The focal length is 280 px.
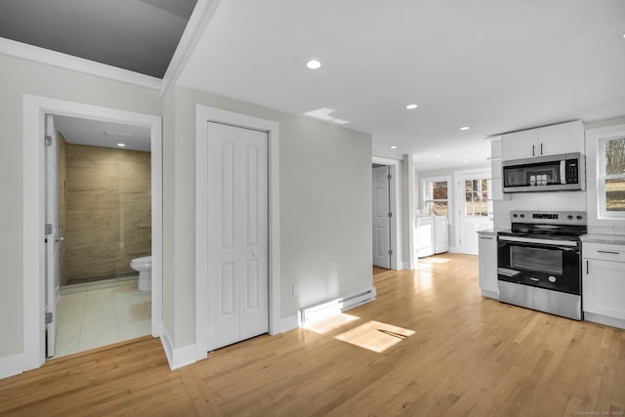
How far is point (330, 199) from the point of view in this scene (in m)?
3.45

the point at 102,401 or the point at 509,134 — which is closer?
the point at 102,401

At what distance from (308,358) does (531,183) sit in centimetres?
356

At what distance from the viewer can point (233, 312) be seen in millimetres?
2676

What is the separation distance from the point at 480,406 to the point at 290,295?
183cm

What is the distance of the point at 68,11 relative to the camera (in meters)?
2.32

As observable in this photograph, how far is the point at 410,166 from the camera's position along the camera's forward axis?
5.70 metres

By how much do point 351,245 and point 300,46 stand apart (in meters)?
2.50

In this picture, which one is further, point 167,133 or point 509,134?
point 509,134

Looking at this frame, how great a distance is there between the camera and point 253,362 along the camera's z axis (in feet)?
7.74

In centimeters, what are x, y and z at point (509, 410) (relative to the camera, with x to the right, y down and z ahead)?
(123, 126, 177)

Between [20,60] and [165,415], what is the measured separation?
2.80 meters

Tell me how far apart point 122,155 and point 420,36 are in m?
5.06

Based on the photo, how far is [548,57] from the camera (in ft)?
6.44

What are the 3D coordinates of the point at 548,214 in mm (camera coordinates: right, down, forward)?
(3115, 77, 3744)

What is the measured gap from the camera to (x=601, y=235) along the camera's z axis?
3342 mm

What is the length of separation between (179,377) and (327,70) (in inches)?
102

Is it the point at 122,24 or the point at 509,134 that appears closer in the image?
the point at 122,24

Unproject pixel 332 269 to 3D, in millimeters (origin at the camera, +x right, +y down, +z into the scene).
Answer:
(245, 740, 3467)

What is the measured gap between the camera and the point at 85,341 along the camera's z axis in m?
2.71

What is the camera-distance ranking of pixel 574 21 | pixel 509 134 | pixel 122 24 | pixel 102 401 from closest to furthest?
pixel 574 21
pixel 102 401
pixel 122 24
pixel 509 134

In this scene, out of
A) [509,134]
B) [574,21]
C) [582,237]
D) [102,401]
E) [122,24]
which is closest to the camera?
[574,21]

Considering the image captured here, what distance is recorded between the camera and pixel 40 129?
2283mm
